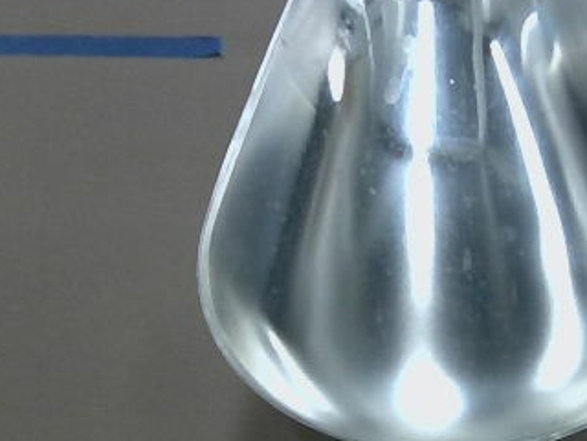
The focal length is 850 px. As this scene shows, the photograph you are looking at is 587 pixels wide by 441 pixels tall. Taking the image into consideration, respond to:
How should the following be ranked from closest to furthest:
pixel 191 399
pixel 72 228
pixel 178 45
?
pixel 191 399 → pixel 72 228 → pixel 178 45

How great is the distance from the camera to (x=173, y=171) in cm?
30.7

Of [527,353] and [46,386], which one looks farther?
[46,386]

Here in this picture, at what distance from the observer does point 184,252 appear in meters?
0.290

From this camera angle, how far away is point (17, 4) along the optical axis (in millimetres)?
357

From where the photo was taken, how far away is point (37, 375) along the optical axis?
27.5 centimetres

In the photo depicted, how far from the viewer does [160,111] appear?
1.053ft

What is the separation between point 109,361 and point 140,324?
15 millimetres

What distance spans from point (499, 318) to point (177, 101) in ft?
0.568

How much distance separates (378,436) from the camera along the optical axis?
7.00 inches

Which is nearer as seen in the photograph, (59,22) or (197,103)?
(197,103)

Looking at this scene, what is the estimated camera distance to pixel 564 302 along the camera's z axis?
185mm

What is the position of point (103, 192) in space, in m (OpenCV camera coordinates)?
(-0.065, -0.009, 0.307)

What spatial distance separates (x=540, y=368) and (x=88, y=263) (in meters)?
0.167

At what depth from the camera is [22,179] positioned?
0.314 m

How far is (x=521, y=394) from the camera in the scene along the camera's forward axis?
17.8 cm

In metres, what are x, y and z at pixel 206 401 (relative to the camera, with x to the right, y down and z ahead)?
(-0.027, 0.056, 0.262)

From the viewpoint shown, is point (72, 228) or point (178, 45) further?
point (178, 45)

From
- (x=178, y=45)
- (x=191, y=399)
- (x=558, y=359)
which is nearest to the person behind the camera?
(x=558, y=359)

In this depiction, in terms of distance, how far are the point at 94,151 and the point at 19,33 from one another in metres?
0.067

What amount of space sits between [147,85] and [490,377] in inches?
7.64

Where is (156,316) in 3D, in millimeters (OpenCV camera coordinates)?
(-44, 31, 279)

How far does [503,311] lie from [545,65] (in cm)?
7.0
